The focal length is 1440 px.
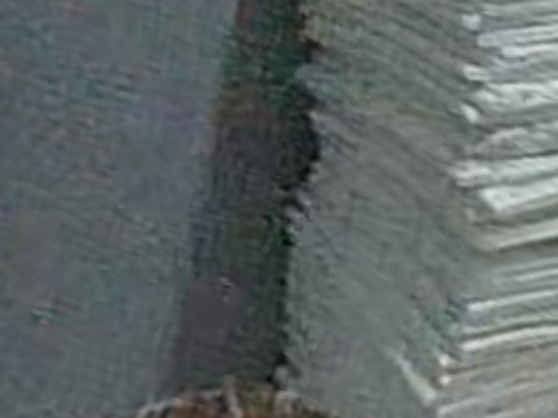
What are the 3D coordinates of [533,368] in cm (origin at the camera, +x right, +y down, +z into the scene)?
(19.8, 12.4, 110.8)

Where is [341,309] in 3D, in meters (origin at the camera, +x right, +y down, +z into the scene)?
(0.058, 0.092, 1.326)

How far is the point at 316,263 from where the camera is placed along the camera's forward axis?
131.0 centimetres

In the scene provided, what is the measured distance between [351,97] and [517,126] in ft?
0.884

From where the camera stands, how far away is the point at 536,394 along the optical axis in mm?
1120

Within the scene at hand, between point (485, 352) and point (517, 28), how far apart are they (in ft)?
0.813

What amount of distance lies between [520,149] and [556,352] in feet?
0.599

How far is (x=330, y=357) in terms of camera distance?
52.84 inches

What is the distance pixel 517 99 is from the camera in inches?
39.95

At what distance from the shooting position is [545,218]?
1059 millimetres

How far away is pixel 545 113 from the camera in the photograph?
1.030 m

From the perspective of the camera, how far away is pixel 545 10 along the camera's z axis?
100.8 cm

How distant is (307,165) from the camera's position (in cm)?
128.0

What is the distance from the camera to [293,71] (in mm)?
1242

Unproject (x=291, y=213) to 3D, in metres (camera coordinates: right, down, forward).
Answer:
(0.012, 0.004, 1.286)

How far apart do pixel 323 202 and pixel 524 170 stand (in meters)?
0.289
